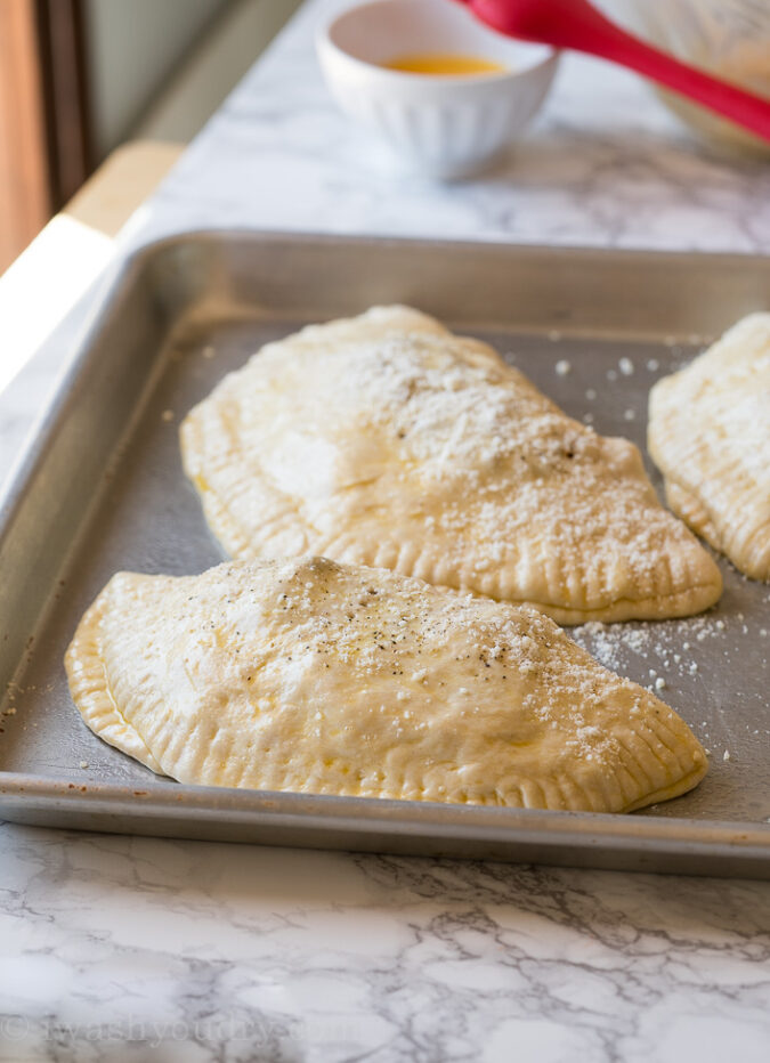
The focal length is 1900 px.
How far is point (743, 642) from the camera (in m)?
0.629
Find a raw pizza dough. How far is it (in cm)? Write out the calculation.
Pixel: (367, 690)
Edge pixels: (71, 644), (700, 749)
Apparent span = √((700 − 71)² + (749 − 644)²) = 638 px
Actual span ≈ 19.0 cm
Depth = focal length × actual span ÷ apparent span = 1900 × 19.0 ÷ 638 = 56.6 cm
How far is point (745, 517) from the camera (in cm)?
66.3
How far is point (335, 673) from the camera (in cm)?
56.2
